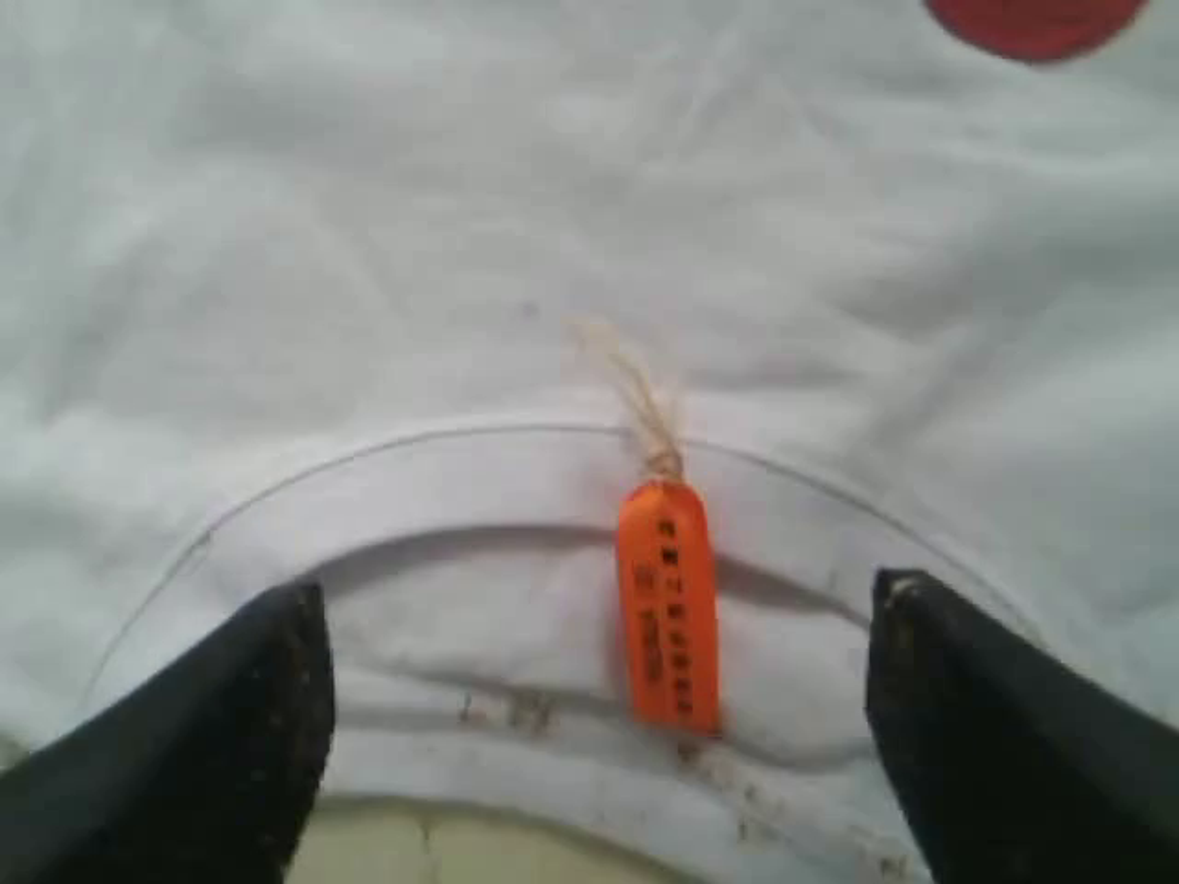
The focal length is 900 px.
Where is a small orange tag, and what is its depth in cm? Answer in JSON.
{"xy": [665, 551], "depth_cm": 15.0}
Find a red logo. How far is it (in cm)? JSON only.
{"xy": [1017, 28], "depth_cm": 15.0}
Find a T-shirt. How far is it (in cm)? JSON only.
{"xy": [308, 234], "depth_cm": 17.3}
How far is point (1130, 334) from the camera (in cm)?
14.9
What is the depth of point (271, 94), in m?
0.17
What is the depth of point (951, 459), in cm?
15.5
